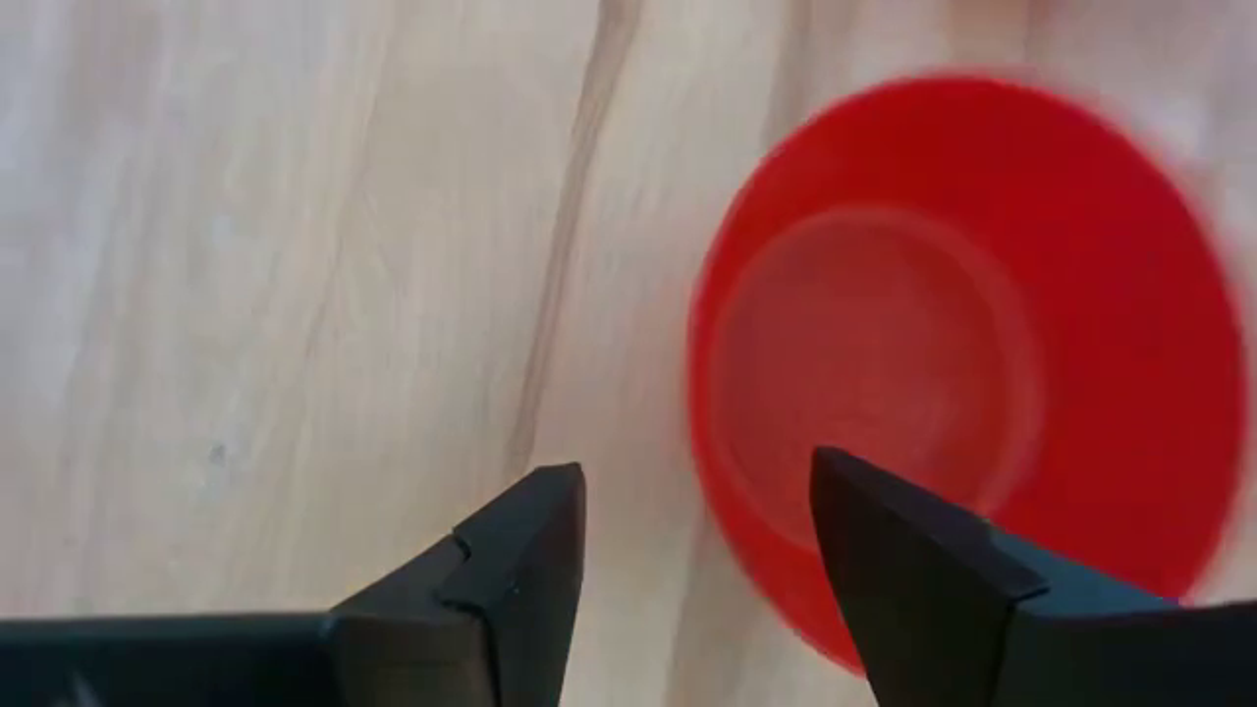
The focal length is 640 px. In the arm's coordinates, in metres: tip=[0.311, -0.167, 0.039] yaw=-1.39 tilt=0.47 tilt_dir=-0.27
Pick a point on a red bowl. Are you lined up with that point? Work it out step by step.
Red bowl: at (963, 317)
Where the gripper would land: (629, 450)
Offset right in the image ≈ 0.085 m
Offset up in the image ≈ 0.034 m
Image right, in the arm's axes = (cos(yaw), sin(yaw)) = (cos(-1.39), sin(-1.39)) = (0.180, -0.984)
Image up, in the arm's axes = (-sin(yaw), cos(yaw)) = (0.984, 0.180)
Move = offset right × image right + offset up × image up = 0.085 × (0.180, -0.984) + 0.034 × (0.984, 0.180) = (0.049, -0.078) m
Goal = tip + move = (0.311, -0.167) + (0.049, -0.078) = (0.360, -0.245) m
Length of the move = √(0.049² + (-0.078)²) = 0.092 m
Lined up (within 0.02 m)? 0.092 ≥ 0.02, so no
